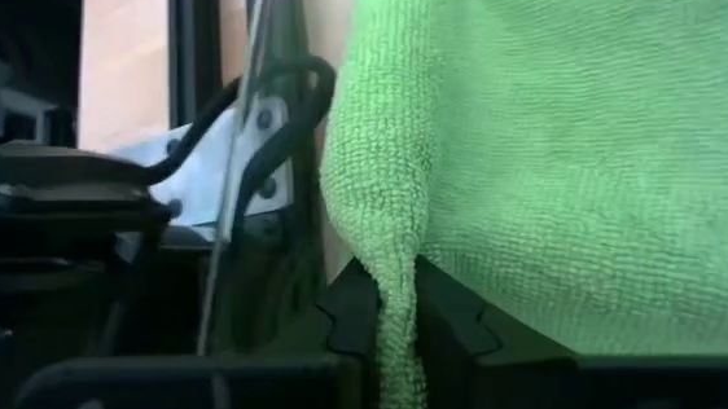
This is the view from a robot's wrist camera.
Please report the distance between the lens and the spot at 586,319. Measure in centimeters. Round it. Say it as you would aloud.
twelve centimetres
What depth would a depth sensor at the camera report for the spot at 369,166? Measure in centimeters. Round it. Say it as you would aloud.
ten centimetres
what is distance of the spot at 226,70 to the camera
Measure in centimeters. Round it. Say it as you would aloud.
twenty-three centimetres
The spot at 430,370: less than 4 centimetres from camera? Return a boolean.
false
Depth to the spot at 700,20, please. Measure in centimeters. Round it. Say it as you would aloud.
thirteen centimetres
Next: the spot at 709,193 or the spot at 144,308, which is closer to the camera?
the spot at 144,308
